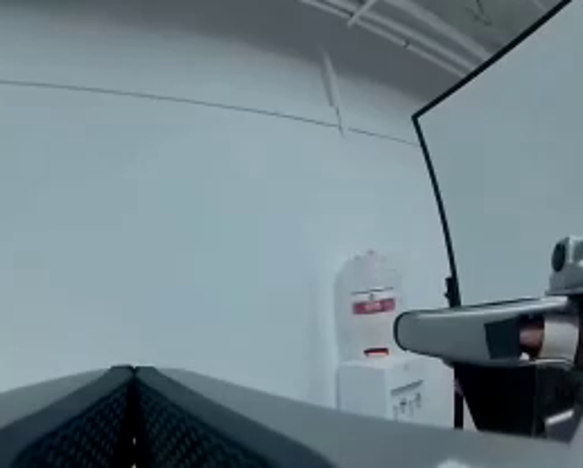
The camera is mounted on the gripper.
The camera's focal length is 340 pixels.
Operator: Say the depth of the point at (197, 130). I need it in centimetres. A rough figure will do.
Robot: About 152 cm from the camera.
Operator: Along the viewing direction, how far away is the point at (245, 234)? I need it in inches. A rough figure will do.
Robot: Around 60 in.
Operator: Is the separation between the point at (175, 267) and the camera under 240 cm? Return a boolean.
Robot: true
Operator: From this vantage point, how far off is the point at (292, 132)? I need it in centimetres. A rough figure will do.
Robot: Depth: 189 cm.
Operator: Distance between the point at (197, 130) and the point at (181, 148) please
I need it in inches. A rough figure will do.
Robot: ~5 in
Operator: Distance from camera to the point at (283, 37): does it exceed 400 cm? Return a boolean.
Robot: false
